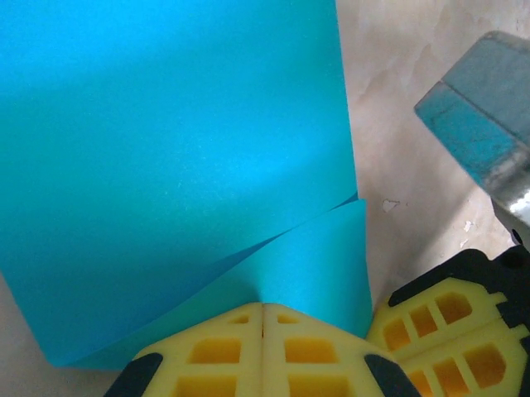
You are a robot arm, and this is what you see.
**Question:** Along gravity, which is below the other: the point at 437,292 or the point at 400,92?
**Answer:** point at 400,92

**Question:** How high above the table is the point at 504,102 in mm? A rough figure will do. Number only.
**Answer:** 52

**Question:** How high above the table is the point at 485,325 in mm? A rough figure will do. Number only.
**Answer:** 41

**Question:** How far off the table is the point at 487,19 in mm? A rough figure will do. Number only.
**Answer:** 0

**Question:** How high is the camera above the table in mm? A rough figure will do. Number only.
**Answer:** 75

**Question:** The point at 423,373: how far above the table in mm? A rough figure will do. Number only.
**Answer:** 28

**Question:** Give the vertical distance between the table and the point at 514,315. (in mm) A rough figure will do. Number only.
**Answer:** 47

